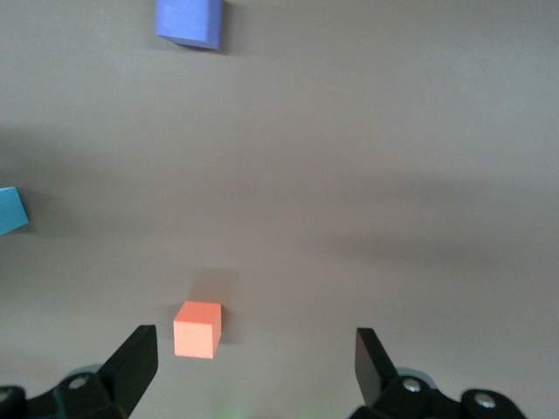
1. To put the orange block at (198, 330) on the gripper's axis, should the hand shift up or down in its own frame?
down
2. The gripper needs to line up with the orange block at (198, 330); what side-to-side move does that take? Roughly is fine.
11cm left
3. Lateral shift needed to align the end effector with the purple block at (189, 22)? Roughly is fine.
9cm left
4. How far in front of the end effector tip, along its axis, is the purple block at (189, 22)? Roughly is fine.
around 25cm
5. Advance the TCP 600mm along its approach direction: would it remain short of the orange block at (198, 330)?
no
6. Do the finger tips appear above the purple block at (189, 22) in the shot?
no
